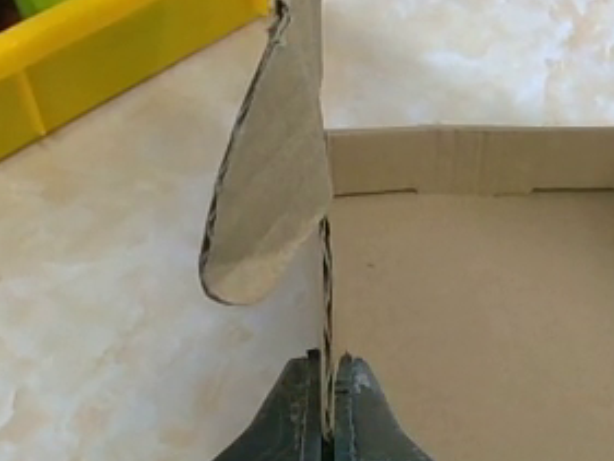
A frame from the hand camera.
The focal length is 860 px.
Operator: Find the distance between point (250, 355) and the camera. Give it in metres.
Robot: About 0.314 metres.
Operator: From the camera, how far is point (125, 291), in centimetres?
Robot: About 33.1 centimetres.
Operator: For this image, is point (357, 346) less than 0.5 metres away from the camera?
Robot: Yes.
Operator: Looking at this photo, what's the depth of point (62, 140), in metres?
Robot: About 0.379 metres.
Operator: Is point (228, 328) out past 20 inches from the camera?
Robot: No.
